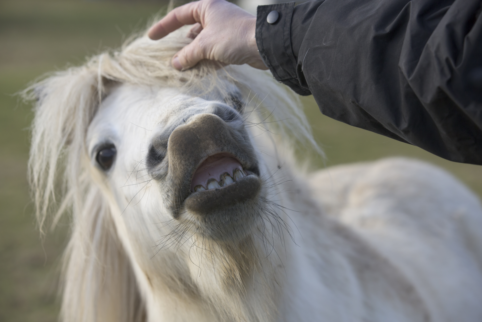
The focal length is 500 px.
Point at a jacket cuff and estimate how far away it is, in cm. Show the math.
Location: (278, 44)
Endpoints: (268, 5), (296, 92)
Apparent size = √((296 − 268)² + (92 − 5)²) = 91 px
Actual size ≈ 12.5 cm
Depth = focal length × actual size / apparent size = 500 × 12.5 / 91 = 68.7 cm
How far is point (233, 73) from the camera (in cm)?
83.1
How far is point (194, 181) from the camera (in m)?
0.623
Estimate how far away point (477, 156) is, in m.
0.571
